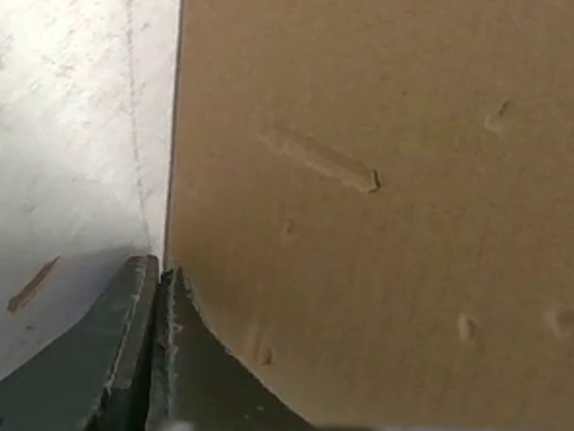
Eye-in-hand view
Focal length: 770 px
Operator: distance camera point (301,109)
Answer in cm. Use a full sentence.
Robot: Point (301,109) is at a depth of 12.2 centimetres.
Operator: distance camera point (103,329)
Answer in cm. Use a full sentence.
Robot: Point (103,329) is at a depth of 10.4 centimetres.
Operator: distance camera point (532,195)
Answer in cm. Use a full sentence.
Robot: Point (532,195) is at a depth of 10.2 centimetres.
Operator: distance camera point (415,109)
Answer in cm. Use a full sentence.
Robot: Point (415,109) is at a depth of 10.9 centimetres.
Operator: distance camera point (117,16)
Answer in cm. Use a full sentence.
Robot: Point (117,16) is at a depth of 12.2 centimetres.
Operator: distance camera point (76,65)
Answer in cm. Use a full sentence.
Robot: Point (76,65) is at a depth of 11.8 centimetres.
